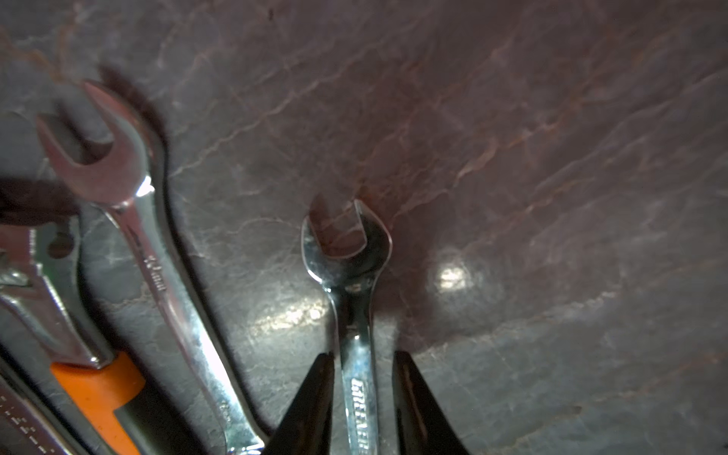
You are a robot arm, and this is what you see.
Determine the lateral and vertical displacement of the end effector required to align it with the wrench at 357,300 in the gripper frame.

Left by 1 millimetre and up by 24 millimetres

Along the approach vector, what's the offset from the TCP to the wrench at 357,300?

About 8 millimetres

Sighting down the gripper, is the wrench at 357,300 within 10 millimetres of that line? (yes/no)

No

